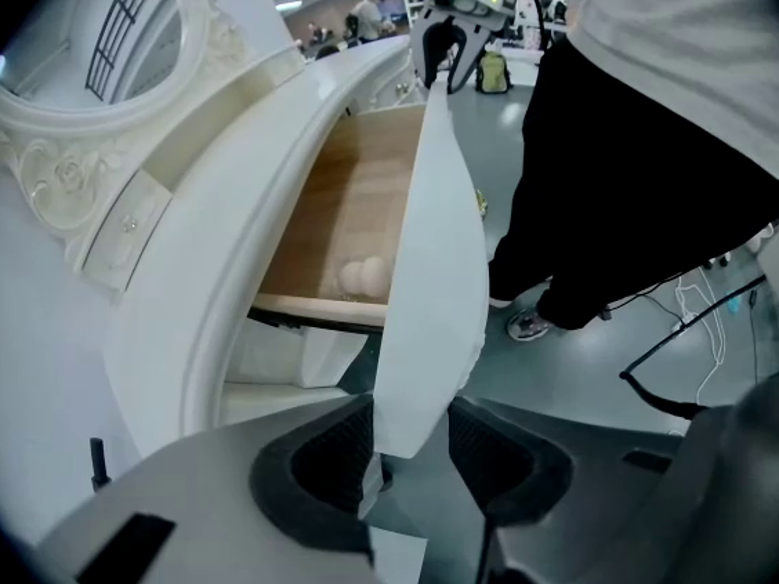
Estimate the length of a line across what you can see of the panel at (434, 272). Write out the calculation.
True span ≈ 4.7 cm
Edges: (395, 265), (488, 282)
Span in pixels = √((488 - 395)² + (282 - 265)²) = 95 px
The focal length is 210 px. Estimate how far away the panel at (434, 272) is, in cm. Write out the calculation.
Distance = focal length × true span / span in pixels = 210 × 4.7 / 95 = 10.4 cm
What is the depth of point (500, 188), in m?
1.08
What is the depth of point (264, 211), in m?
0.12
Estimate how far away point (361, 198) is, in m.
0.29
